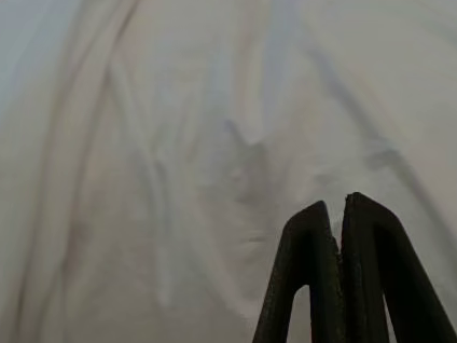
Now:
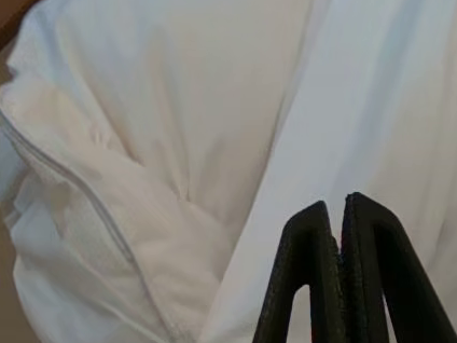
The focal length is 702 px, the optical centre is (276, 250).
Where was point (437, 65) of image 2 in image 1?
[51, 71]
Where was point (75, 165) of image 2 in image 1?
out of view
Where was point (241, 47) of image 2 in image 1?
out of view
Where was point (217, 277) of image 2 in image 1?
out of view
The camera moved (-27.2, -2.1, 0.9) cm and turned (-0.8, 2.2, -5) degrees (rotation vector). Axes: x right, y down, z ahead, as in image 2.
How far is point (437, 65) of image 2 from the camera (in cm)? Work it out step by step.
Match in image 1: (51, 71)
Lens distortion: small
With the camera's turn undone = (51, 71) rotated by (0.8, -2.2, 5) degrees = (37, 38)
Disparity in x = 37 − 437 = -400 px
Pixels from centre = 37 − 276 = -239 px
Depth = (focal length × move right − pixels from centre × move ahead) / disparity = (702 × (-27.2) − (-239) × 0.9) / (-400) = (-19094.4 − (-215.1)) / (-400) = -18879.3 / (-400) = 47.2 cm
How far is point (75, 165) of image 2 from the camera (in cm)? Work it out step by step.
Match in image 1: out of view, so can't triangulate
Depth by eye ≈ 41.2 cm
